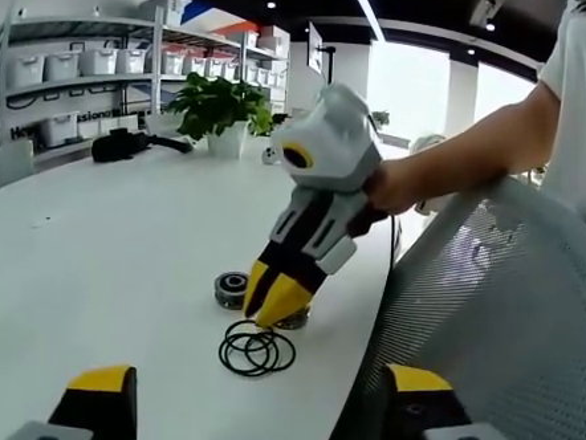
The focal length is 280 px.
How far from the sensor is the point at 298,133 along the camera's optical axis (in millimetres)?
204

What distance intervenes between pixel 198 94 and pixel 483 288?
932 millimetres

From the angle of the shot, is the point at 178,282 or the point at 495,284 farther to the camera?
the point at 178,282

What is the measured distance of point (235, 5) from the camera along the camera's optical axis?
11.262 feet

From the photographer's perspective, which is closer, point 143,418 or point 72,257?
point 143,418

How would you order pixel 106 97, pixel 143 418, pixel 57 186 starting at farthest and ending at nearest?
pixel 106 97
pixel 57 186
pixel 143 418

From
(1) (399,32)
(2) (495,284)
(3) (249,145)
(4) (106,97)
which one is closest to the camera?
(2) (495,284)

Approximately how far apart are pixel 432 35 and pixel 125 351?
235.73 inches

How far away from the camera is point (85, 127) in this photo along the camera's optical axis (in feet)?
6.19

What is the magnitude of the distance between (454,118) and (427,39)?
168.8cm

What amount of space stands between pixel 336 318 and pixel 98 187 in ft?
2.12

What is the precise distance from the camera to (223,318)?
0.25 m

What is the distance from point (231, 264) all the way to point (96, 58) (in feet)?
7.53

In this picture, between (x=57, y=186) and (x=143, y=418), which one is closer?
(x=143, y=418)

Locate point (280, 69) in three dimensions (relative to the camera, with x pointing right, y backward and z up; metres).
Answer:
(-0.176, -4.585, 2.754)

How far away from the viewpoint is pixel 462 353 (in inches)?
7.50

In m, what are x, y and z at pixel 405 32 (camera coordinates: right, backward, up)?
(2.254, -4.246, 3.681)

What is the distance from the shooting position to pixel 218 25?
3469 millimetres

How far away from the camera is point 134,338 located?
0.688ft

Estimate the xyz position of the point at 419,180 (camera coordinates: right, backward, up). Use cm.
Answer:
(12.7, -25.9, 4.1)

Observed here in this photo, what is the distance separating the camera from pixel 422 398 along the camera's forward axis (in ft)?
0.25

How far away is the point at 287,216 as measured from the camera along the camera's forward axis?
263mm

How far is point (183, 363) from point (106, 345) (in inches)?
3.11
